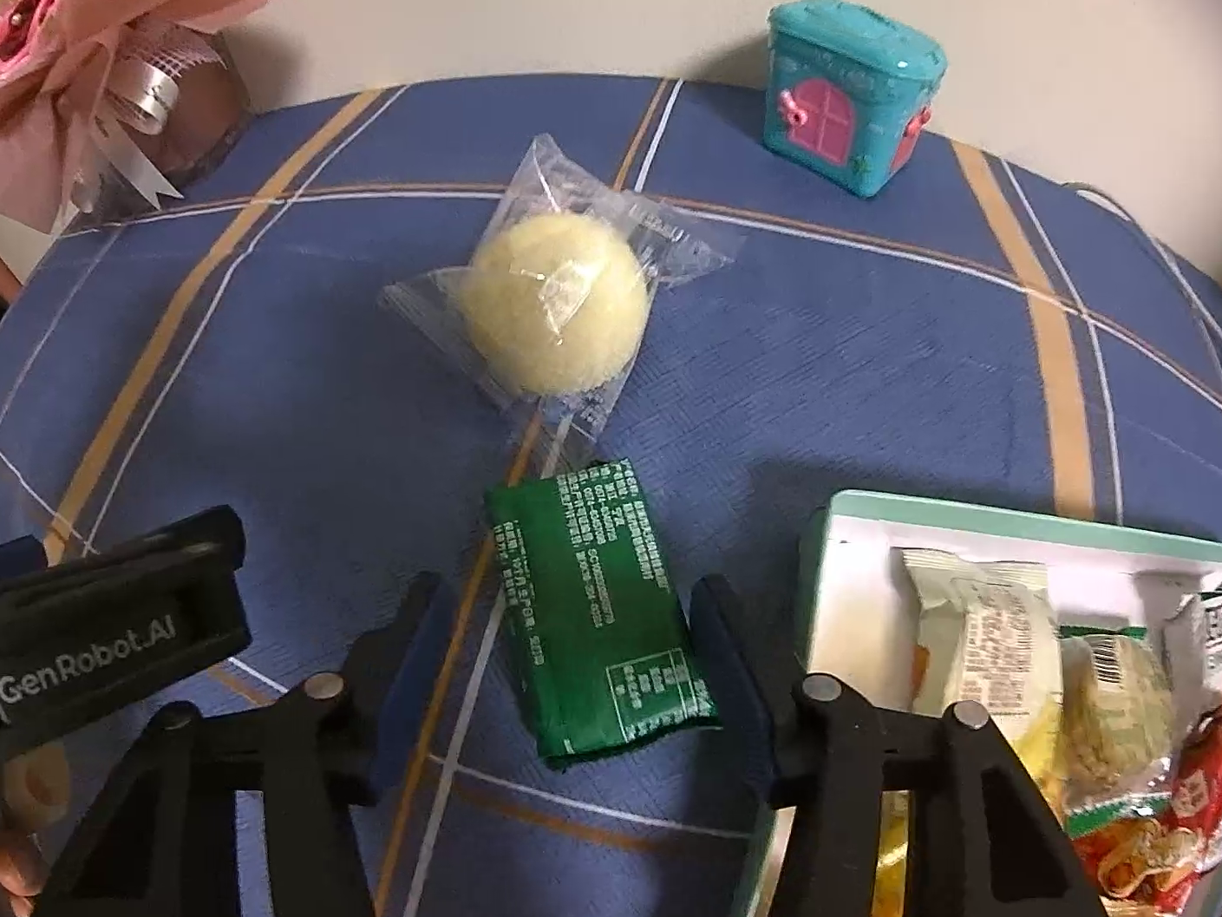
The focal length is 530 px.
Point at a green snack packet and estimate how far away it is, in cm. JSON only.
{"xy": [601, 612], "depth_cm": 12.2}
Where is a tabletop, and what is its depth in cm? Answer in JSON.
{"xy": [859, 370], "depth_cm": 16.9}
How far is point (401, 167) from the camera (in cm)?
26.1
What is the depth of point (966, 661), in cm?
10.4
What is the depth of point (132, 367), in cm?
22.2
